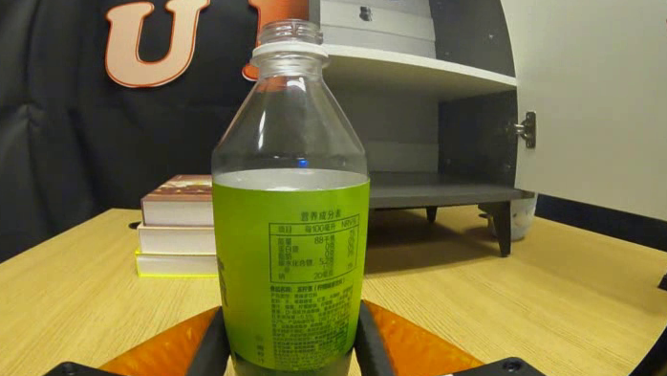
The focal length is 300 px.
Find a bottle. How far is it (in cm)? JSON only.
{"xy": [289, 163], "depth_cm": 9.6}
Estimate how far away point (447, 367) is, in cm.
7.3
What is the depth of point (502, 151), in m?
0.430
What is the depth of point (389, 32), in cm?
62.2
